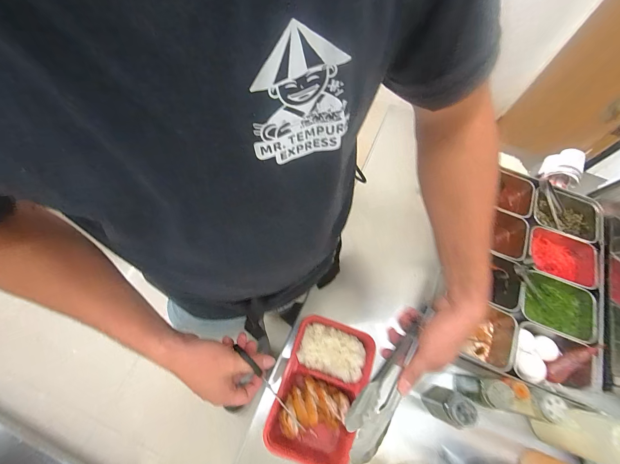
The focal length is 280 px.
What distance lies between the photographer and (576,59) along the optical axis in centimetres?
114.2

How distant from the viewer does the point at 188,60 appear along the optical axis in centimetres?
15.0

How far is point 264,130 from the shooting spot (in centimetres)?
18.8

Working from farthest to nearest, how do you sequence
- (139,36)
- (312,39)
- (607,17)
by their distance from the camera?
(607,17), (312,39), (139,36)

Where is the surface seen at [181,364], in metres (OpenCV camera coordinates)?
(-0.154, 0.159, 0.338)

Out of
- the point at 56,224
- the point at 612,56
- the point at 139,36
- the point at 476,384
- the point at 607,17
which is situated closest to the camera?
the point at 139,36

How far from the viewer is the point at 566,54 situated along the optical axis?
4.059 ft

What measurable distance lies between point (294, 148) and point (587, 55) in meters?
1.54

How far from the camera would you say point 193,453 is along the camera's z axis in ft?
3.51

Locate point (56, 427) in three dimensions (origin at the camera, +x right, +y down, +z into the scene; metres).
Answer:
(-0.914, 0.708, 1.019)

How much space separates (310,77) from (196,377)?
34.6 centimetres

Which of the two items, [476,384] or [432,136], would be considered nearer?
[432,136]

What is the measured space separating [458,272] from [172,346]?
0.35 meters

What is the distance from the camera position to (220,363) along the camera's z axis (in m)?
0.34

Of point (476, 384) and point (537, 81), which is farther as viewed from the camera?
point (537, 81)

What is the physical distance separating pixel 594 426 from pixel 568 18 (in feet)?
5.69

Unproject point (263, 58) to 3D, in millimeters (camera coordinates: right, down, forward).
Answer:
(-26, -97, 157)

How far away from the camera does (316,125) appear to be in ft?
0.66

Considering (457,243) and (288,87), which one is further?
(457,243)

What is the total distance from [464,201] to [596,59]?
4.159ft

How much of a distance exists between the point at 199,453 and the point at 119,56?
135.3 cm

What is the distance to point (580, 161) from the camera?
638 millimetres

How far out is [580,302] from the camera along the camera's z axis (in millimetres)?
531
